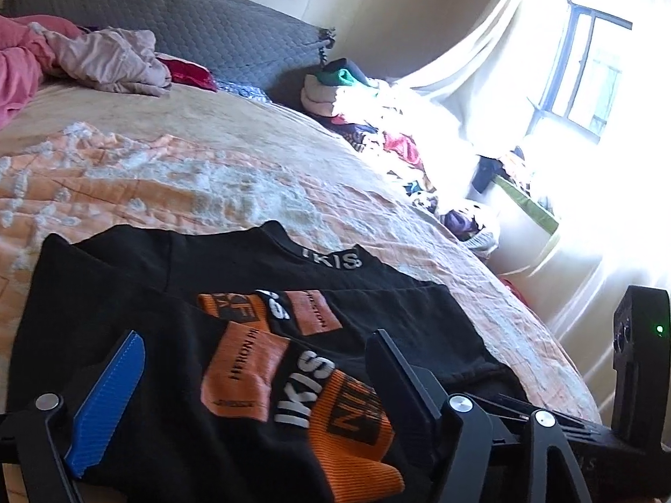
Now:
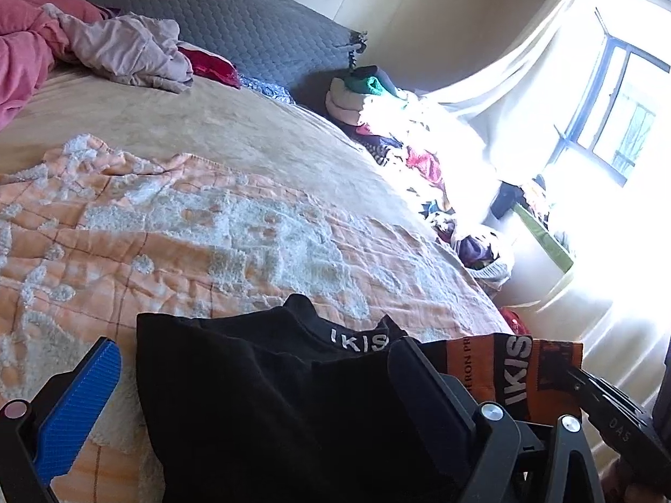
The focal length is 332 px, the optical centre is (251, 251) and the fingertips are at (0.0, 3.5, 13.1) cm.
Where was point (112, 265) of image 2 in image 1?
[110, 205]
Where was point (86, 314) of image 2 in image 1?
[89, 232]
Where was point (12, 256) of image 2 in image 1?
[27, 198]
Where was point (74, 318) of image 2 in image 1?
[79, 234]
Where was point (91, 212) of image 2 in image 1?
[90, 172]
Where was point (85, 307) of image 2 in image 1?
[89, 229]
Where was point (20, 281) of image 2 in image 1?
[34, 214]
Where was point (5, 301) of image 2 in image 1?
[21, 225]
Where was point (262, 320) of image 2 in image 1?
[239, 237]
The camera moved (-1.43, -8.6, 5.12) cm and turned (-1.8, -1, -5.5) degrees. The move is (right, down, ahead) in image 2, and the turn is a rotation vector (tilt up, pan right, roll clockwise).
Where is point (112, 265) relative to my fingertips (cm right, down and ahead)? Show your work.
Same point in image 1: (110, 205)
Lens distortion: too large to triangulate
Depth by eye: about 27.9 cm
Right of the camera: about -12.5 cm
Down from the camera: about 1.3 cm
From the fingertips = (right, down, depth) - fingertips = (-12.5, 1.3, 27.9) - (0.0, 3.5, 13.1) = (-12.5, -2.2, 14.8) cm
Between the fingers? no
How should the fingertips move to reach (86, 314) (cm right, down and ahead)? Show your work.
Same point in image 1: (89, 232)
Lens distortion: too large to triangulate
Depth by eye: about 22.6 cm
Right of the camera: about -12.5 cm
Down from the camera: about 4.8 cm
From the fingertips = (right, down, depth) - fingertips = (-12.5, 4.8, 22.6) - (0.0, 3.5, 13.1) = (-12.5, 1.3, 9.5) cm
Between the fingers? no
